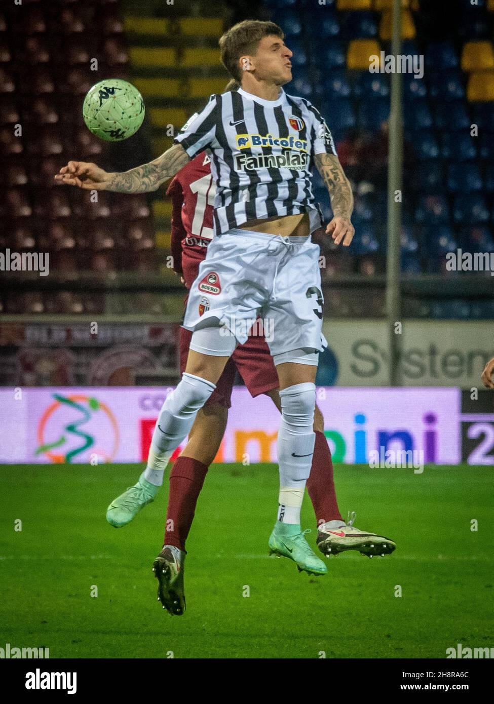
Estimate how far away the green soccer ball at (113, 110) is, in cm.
625.4
